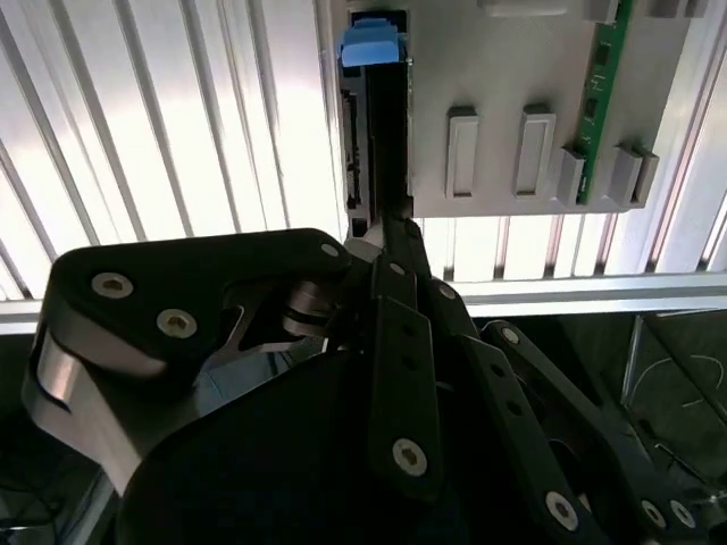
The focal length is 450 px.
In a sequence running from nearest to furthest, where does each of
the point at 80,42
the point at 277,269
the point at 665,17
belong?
the point at 277,269 < the point at 665,17 < the point at 80,42

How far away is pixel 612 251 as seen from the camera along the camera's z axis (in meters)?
0.343

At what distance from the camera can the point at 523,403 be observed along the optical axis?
88 mm

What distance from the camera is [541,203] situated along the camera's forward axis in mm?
315

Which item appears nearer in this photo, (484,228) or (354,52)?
(354,52)

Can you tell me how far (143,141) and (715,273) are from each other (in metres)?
0.441

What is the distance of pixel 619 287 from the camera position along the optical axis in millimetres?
360

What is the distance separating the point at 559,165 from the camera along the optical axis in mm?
297

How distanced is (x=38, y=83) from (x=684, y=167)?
0.436m

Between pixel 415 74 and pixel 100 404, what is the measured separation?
10.10 inches

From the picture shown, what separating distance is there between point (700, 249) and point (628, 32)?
0.180 metres

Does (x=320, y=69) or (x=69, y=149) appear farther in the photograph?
(x=69, y=149)

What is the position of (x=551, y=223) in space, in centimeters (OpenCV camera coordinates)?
(14.0, -3.5, 33.2)

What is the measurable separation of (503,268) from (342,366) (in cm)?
29.4

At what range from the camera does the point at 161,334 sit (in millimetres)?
71

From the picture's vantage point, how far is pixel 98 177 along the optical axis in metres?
0.324

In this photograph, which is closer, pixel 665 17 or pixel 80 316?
pixel 80 316

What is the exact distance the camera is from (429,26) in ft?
0.849

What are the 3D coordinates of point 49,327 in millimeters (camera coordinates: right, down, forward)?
(-52, 10, 75)

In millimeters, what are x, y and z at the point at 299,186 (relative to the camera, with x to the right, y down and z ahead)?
(-45, -60, 323)

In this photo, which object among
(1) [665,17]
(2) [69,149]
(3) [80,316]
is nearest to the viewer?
(3) [80,316]

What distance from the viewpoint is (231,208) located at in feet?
1.095

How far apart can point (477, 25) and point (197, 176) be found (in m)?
0.209
